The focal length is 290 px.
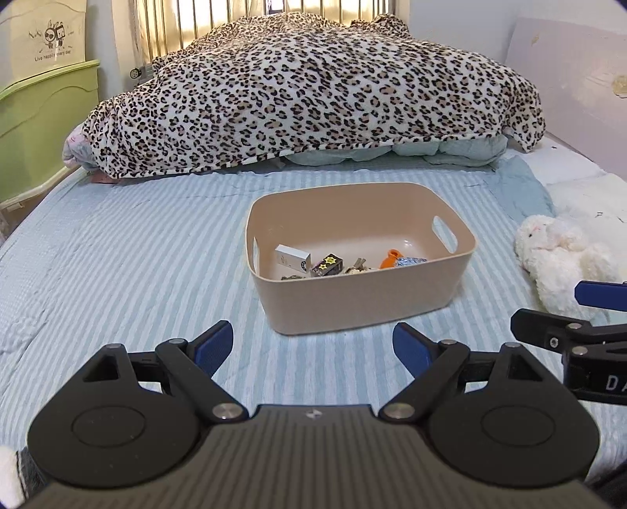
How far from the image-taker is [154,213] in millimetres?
611

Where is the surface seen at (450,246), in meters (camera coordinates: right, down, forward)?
(0.238, -0.014, 0.473)

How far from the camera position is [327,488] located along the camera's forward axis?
38mm

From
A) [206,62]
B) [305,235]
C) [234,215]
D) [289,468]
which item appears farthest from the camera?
[206,62]

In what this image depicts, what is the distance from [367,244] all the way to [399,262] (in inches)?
3.47

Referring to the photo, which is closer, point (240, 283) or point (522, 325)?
point (522, 325)

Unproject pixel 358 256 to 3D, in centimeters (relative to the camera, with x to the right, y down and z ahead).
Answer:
(7.5, 0.3, 49.6)

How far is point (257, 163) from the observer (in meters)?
0.787

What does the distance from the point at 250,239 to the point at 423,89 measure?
57.9 centimetres

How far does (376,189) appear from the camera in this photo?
472mm

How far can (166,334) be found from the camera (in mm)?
368

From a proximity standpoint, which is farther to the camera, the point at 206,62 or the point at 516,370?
the point at 206,62

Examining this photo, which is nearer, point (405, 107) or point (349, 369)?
point (349, 369)

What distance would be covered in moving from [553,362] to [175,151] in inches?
37.15

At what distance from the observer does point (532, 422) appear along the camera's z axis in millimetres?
45

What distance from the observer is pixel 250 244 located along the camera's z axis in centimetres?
37.6

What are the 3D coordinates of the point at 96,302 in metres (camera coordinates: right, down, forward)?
(-0.380, 0.083, 0.400)

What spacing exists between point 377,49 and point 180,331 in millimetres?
789

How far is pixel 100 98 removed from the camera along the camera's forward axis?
41.25 inches

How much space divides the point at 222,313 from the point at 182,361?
33.6 centimetres

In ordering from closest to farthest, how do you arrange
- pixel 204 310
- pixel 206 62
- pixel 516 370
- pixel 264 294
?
pixel 516 370 < pixel 264 294 < pixel 204 310 < pixel 206 62

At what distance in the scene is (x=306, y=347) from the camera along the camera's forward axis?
0.361 metres

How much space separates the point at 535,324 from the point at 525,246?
416mm
